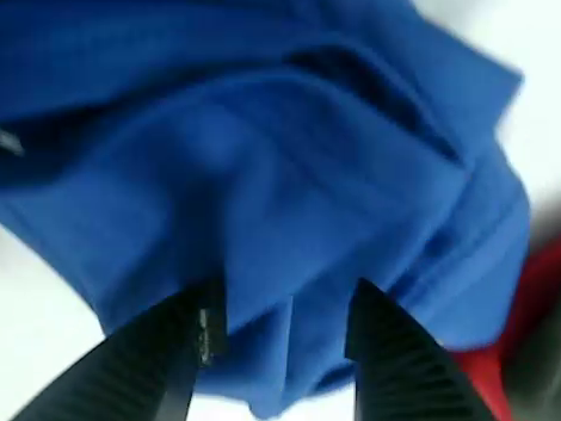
Along the camera's viewing axis, the blue shirt at column 221, row 148 is thirteen centimetres out.
Between pixel column 2, row 28 and pixel column 287, row 391, the more distant from the lens is pixel column 287, row 391.
The scene depth at pixel column 143, row 12 is eleven centimetres.
Along the camera's viewing axis, pixel column 512, row 10 is thirteen centimetres out.
